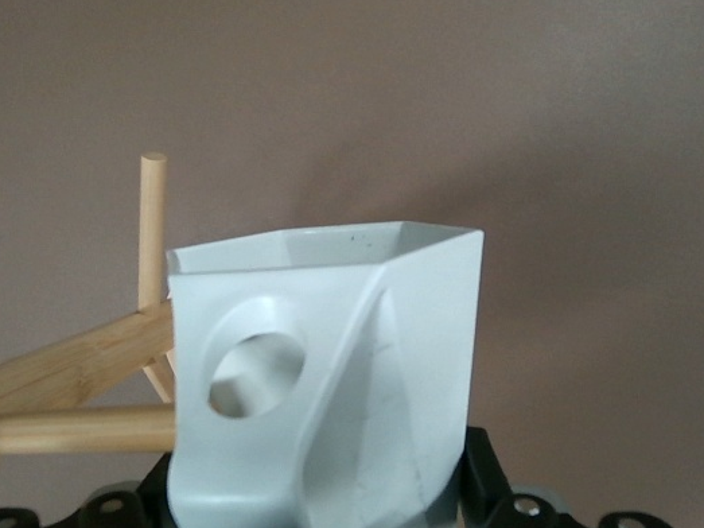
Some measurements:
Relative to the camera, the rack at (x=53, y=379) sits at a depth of 16.8 centimeters.
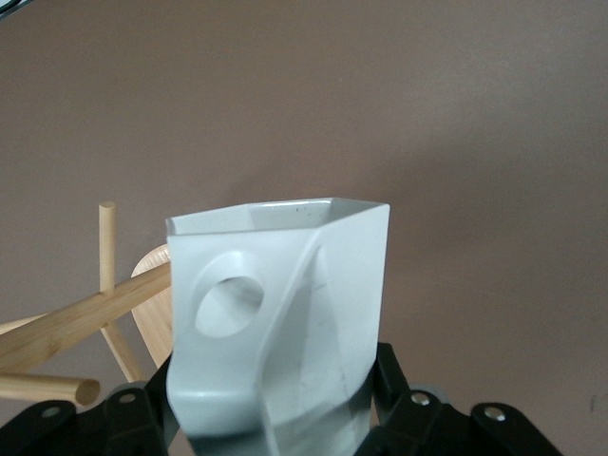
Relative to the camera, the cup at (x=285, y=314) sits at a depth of 10.9 centimeters.
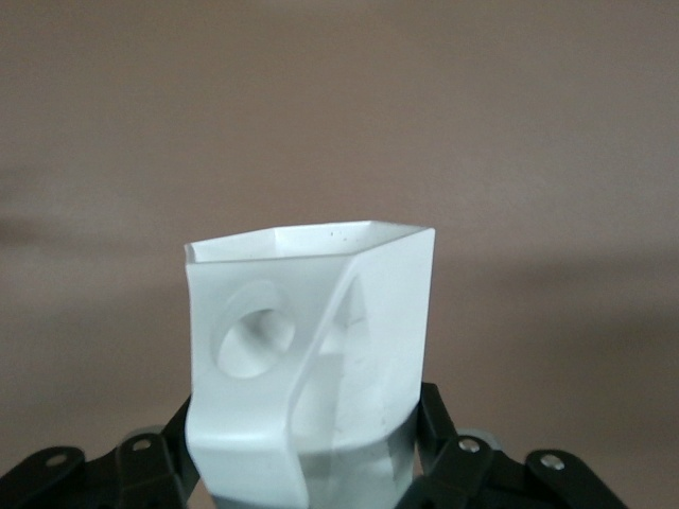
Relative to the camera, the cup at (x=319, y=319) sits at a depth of 11.0 centimeters.
